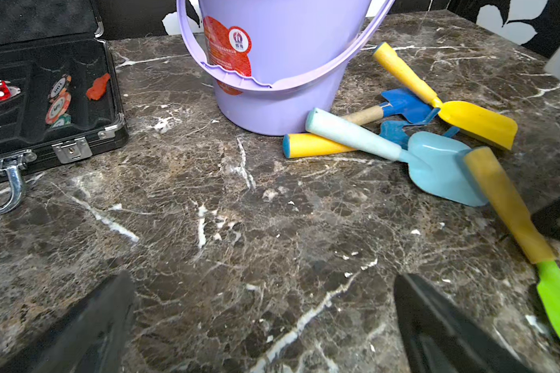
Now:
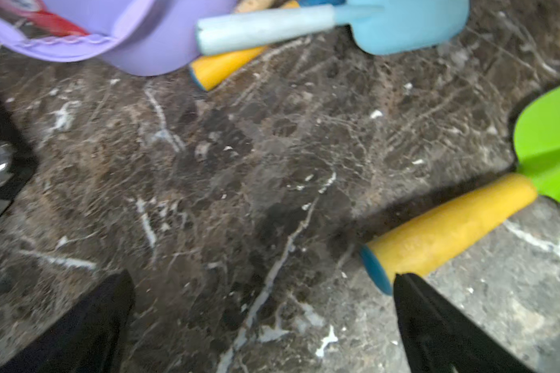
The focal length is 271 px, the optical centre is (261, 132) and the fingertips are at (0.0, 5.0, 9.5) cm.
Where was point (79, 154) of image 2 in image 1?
[164, 152]
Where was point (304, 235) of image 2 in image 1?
[342, 298]
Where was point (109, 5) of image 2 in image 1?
[279, 71]
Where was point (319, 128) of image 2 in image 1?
[368, 221]
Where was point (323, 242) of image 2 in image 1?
[358, 310]
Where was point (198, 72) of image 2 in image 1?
[292, 142]
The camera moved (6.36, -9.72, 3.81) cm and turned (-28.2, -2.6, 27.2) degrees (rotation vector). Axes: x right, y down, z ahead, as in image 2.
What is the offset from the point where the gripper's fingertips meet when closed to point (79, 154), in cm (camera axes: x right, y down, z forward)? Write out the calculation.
In image 1: (164, 152)
Lens distortion: small
With the camera's turn undone = (164, 152) rotated by (28.2, 2.6, -27.2) degrees = (162, 61)
Parallax in y = 61 − 154 = -93 px
Pixels from centre = 61 − 132 = -71 px
Depth = (focal length × move down − pixels from centre × move ahead) / parallax = (271 × (-9.72) − (-71) × 3.81) / (-93) = (-2634.12 − (-270.51)) / (-93) = -2363.61 / (-93) = 25.4 cm
Right of the camera = (x − centre x) × depth / focal length = (79 − 261) × 25.4 / 271 = -17.1 cm
Down from the camera = (y − centre y) × depth / focal length = (154 − 132) × 25.4 / 271 = 2.1 cm
From the fingertips = (right, down, depth) − fingertips = (-17.1, 2.1, 25.4) − (0.0, 5.0, 9.5) = (-17.1, -2.9, 15.9) cm
Would closing now pinch that exact spot? no
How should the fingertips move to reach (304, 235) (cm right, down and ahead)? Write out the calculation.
In image 1: (342, 298)
Lens distortion: small
With the camera's turn undone = (342, 298) rotated by (28.2, 2.6, -27.2) degrees = (376, 103)
Parallax in y = 103 − 235 = -132 px
Pixels from centre = 103 − 132 = -29 px
Depth = (focal length × move down − pixels from centre × move ahead) / parallax = (271 × (-9.72) − (-29) × 3.81) / (-132) = (-2634.12 − (-110.49)) / (-132) = -2523.63 / (-132) = 19.1 cm
Right of the camera ≈ 3.0 cm
Down from the camera ≈ 6.9 cm
From the fingertips = (right, down, depth) − fingertips = (3.0, 6.9, 19.1) − (0.0, 5.0, 9.5) = (3.0, 1.9, 9.6) cm
Would closing now pinch that exact spot? no
